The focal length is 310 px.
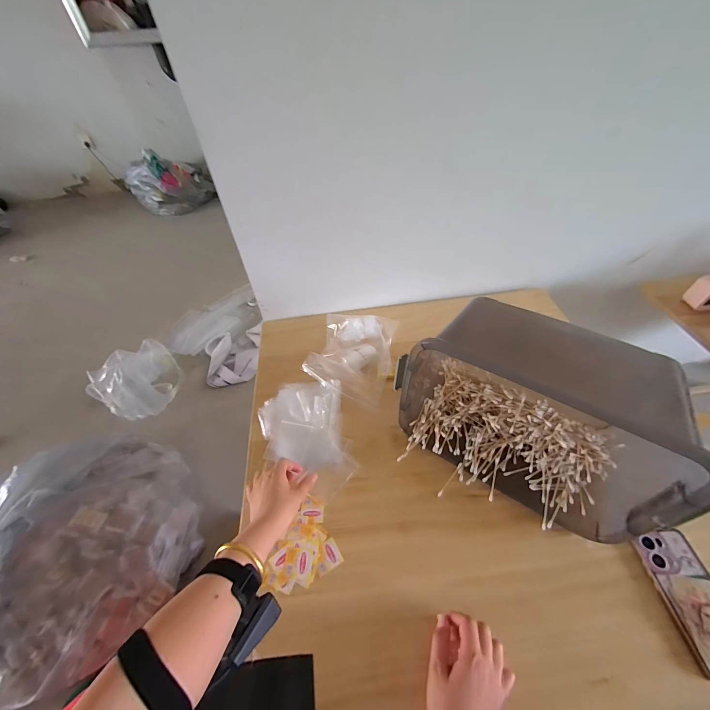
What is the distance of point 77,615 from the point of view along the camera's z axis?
75.2 cm

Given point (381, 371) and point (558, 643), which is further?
point (381, 371)

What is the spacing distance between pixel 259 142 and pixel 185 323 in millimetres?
1308

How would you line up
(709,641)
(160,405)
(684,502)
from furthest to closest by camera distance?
(160,405)
(709,641)
(684,502)

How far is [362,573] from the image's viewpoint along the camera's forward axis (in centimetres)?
47.6

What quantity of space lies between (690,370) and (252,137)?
188.6 cm

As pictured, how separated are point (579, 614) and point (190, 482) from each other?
3.480ft

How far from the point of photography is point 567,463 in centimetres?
52.9

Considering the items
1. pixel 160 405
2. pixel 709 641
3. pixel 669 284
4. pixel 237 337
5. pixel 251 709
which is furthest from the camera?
pixel 237 337

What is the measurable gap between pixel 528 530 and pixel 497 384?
10.00 inches

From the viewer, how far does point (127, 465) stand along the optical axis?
1.049 m

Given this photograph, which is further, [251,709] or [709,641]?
[251,709]

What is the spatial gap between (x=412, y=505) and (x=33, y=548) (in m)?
1.000

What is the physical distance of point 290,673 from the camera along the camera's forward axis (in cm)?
56.3

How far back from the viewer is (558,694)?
401 mm

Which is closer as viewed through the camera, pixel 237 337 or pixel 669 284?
pixel 669 284

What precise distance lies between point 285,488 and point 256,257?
53.8cm

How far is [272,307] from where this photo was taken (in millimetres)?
848

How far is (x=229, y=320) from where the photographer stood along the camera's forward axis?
1613 mm

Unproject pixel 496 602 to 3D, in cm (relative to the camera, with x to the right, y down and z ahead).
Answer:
(21.0, 36.7, 46.0)

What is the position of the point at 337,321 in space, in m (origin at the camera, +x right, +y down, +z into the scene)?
(-0.046, -0.086, 0.804)

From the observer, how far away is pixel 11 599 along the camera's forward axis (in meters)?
0.777

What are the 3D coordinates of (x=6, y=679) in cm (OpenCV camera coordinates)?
(-82.2, 76.4, 72.4)
